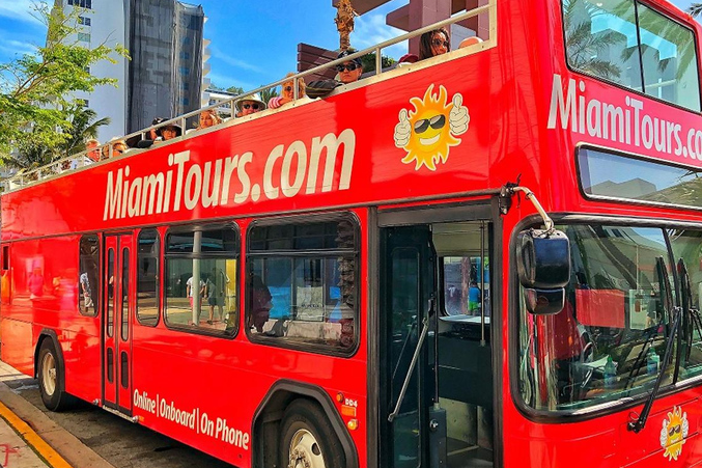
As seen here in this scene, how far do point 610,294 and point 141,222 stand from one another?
17.2ft

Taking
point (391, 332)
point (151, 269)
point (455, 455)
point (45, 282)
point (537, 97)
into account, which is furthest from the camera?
point (45, 282)

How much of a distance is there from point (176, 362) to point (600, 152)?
450 cm

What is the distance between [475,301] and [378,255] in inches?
64.2

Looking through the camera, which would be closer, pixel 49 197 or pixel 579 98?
pixel 579 98

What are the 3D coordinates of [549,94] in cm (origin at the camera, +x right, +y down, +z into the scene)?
(105, -74, 329)

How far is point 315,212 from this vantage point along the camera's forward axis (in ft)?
15.3

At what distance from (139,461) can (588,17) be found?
601cm

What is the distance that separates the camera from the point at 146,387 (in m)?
6.77

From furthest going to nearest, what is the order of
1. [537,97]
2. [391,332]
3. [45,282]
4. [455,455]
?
[45,282], [455,455], [391,332], [537,97]

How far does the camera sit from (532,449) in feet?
10.4

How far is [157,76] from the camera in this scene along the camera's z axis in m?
79.1

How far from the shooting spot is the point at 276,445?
5029 mm

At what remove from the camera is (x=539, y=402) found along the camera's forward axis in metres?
3.16

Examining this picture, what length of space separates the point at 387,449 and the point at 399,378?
47 centimetres

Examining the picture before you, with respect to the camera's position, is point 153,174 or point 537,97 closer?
point 537,97

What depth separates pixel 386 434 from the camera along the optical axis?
4.09m

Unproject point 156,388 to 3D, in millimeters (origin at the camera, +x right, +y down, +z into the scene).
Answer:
(-2047, 1624, 6590)

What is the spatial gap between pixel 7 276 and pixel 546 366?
34.9ft

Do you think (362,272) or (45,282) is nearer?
(362,272)

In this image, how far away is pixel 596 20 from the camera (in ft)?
12.2

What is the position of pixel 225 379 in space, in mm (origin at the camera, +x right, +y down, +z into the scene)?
(-1104, 1278, 5511)

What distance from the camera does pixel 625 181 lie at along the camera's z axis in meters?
3.61
